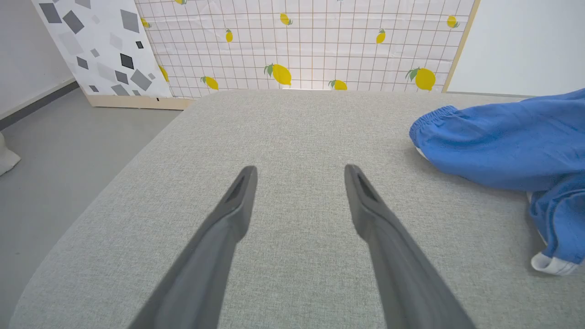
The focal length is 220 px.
<question>Tell me by how much the spot at pixel (415,151) is farther from the camera than the spot at pixel (311,273).</question>
<answer>Close to 9.7 cm.</answer>
<question>How far is the spot at pixel (455,160) located from the spot at pixel (479,199)?</question>
<answer>Just about 5.0 cm.</answer>
<question>Give me the depth of the spot at pixel (497,296).</question>
<answer>About 17.0 cm from the camera.</answer>
